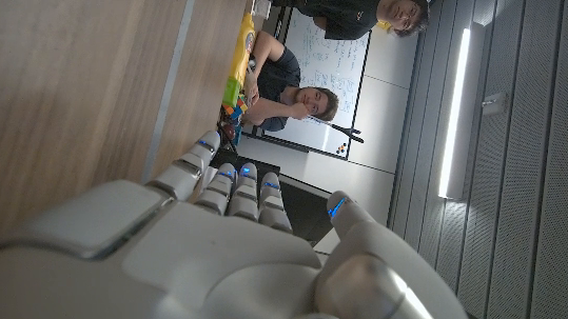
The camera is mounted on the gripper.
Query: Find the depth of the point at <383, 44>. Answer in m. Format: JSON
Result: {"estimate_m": 2.539}
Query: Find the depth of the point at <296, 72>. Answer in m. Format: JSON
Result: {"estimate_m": 1.455}
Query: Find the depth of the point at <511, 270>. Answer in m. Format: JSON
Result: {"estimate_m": 1.238}
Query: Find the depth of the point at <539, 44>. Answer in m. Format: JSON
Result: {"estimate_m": 1.375}
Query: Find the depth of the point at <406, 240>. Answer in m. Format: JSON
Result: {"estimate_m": 2.093}
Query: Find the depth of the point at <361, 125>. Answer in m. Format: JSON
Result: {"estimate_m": 2.454}
